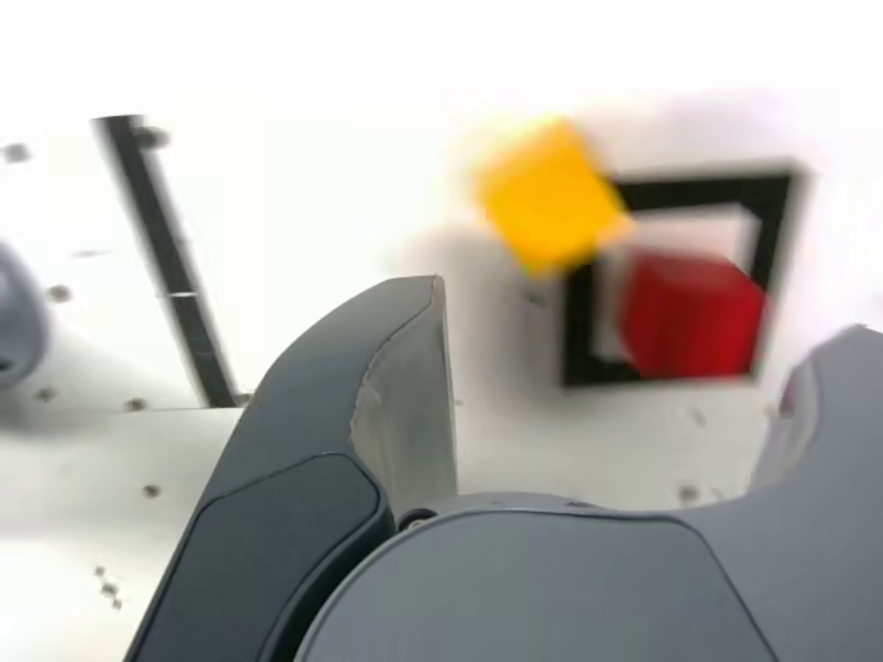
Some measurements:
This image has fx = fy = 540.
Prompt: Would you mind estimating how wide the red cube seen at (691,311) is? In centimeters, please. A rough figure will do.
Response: 5cm.

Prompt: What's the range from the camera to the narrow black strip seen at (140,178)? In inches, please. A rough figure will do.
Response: 9in.

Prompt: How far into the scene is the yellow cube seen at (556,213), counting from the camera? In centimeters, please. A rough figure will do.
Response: 19cm.

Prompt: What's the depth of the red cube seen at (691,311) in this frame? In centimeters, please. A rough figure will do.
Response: 20cm.

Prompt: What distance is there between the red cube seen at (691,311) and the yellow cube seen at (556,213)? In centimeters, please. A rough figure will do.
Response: 6cm.

